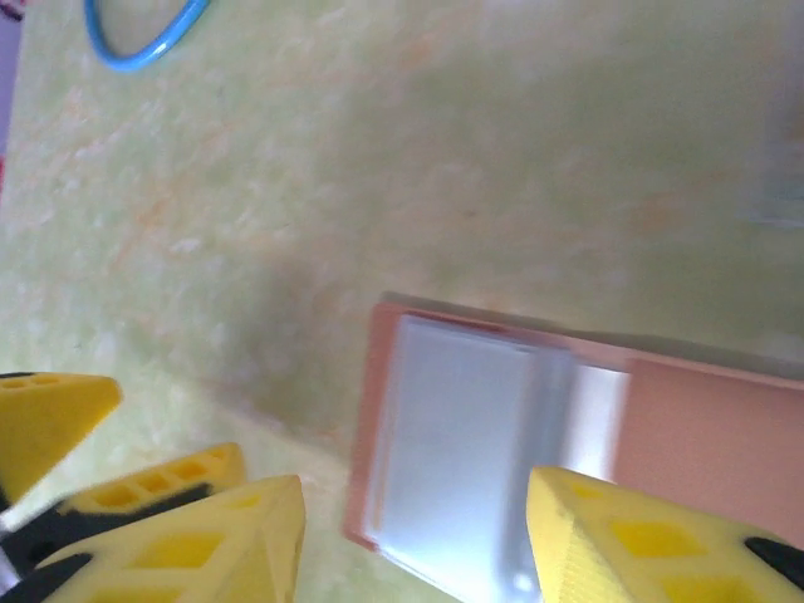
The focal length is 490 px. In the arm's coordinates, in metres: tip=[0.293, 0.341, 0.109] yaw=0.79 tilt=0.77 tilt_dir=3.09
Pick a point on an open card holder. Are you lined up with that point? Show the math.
Open card holder: pixel (478, 427)
Where the gripper would land if lowered vertically: (558, 428)
Offset right in the picture ≈ -0.028 m
Offset up in the picture ≈ -0.001 m
Picture right, in the arm's axes = (cos(yaw), sin(yaw)) = (cos(0.79), sin(0.79)) = (0.704, 0.710)
Picture up, in the arm's axes = (-sin(yaw), cos(yaw)) = (-0.710, 0.704)
Move = offset right × picture right + offset up × picture up = -0.028 × (0.704, 0.710) + (-0.001) × (-0.710, 0.704) = (-0.019, -0.021) m
Goal = tip + move = (0.293, 0.341) + (-0.019, -0.021) = (0.274, 0.320) m
Length of the move = √((-0.019)² + (-0.021)²) = 0.028 m
Lined up (within 0.02 m)? 0.028 ≥ 0.02, so no
